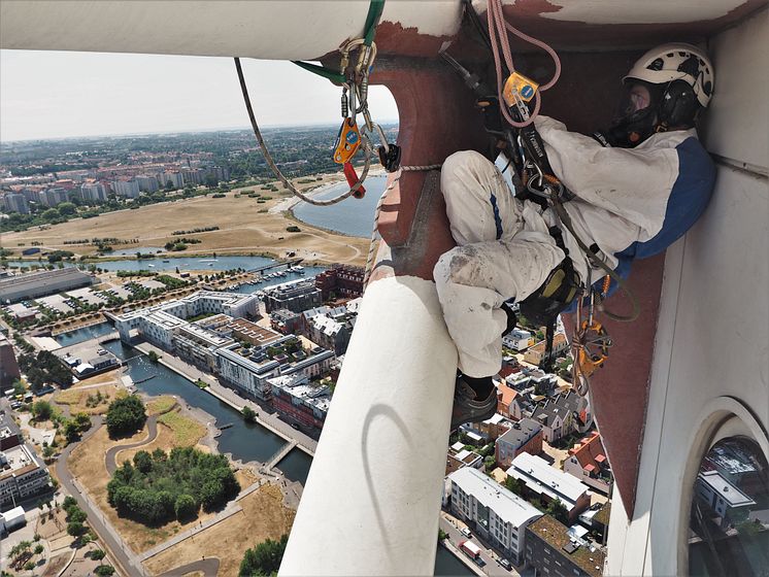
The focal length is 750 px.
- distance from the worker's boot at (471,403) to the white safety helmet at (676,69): 1.3 metres
